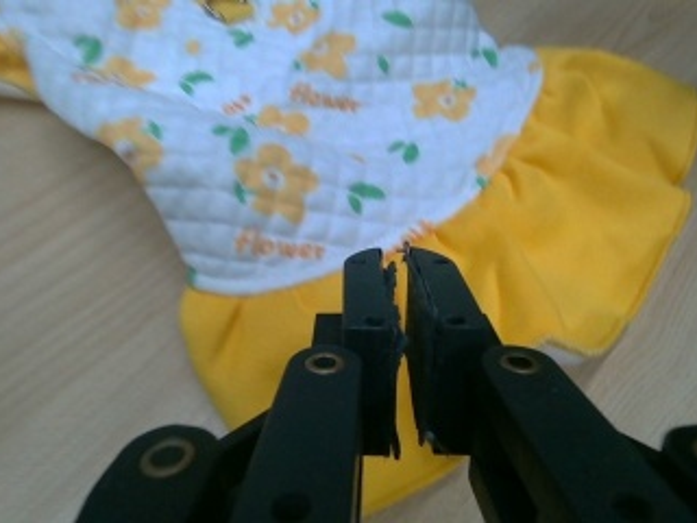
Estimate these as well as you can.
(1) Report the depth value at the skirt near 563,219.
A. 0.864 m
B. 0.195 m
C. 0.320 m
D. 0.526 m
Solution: B
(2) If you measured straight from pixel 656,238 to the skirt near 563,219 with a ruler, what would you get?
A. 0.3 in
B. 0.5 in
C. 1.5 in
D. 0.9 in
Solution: C
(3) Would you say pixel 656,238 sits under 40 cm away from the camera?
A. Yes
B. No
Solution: A
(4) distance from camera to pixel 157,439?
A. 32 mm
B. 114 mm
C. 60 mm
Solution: C
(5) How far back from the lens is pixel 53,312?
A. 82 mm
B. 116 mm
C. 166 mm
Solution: C
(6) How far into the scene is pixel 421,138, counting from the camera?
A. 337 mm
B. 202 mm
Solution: B
